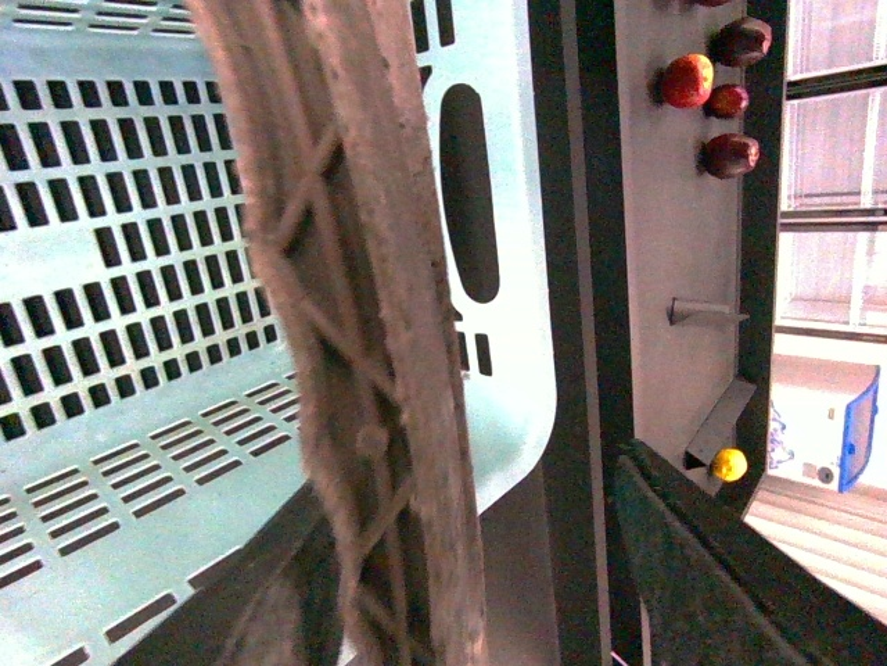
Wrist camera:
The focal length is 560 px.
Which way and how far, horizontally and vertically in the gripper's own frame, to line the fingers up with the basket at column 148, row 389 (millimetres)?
left 178 millimetres and down 113 millimetres
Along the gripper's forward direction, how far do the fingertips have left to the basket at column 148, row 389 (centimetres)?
about 18.2 centimetres
